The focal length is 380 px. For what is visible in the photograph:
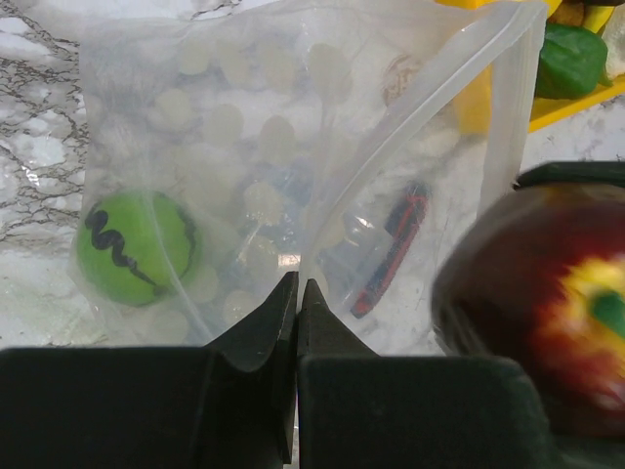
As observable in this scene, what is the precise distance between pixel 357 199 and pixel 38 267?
0.28 metres

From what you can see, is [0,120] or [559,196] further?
[0,120]

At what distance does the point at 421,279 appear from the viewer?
45.0 cm

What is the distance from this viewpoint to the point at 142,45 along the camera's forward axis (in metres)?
0.29

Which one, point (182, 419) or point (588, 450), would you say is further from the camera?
point (588, 450)

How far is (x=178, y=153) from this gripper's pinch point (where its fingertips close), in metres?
0.21

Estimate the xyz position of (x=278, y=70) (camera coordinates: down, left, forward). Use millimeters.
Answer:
(-148, 32, 336)

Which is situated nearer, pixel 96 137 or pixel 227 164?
pixel 96 137

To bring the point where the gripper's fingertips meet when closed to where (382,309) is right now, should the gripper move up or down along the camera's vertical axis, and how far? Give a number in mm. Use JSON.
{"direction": "down", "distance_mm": 60}

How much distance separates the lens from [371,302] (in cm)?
40.4

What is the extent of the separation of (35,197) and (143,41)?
0.460ft

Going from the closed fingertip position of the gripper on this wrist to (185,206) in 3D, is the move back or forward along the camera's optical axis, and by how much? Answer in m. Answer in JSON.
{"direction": "forward", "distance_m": 0.173}

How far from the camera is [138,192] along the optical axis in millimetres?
303

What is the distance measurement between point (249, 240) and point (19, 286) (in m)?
0.18

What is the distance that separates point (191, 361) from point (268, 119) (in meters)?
0.33

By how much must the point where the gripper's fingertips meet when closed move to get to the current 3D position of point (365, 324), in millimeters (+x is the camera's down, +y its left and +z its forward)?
(76, -62, 275)

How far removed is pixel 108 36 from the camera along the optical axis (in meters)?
0.28

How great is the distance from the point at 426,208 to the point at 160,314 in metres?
0.30

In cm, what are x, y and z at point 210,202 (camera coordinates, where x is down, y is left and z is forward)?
(-3.1, 9.0, 32.9)

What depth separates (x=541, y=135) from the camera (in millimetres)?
504

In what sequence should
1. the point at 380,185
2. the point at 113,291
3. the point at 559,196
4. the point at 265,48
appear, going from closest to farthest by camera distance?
the point at 559,196, the point at 113,291, the point at 265,48, the point at 380,185

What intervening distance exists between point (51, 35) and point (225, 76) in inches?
4.77

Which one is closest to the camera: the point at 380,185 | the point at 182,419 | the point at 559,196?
the point at 182,419

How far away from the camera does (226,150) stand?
32.6 cm

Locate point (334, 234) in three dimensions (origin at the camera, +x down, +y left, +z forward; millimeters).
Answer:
(-4, -19, 381)

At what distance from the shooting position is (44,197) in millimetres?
275

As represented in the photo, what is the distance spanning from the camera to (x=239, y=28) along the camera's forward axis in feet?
1.04
